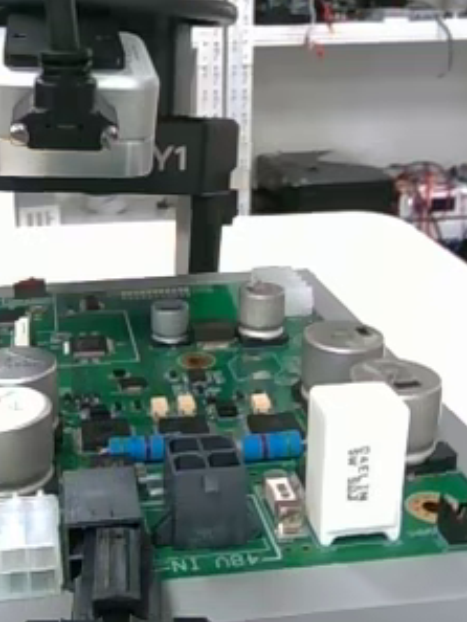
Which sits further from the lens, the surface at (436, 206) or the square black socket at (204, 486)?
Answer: surface at (436, 206)
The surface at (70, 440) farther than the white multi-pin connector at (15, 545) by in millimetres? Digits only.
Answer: 43
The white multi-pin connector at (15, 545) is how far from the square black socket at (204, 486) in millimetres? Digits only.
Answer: 34
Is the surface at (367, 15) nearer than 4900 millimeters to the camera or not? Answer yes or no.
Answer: Yes.
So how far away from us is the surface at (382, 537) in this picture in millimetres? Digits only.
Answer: 151
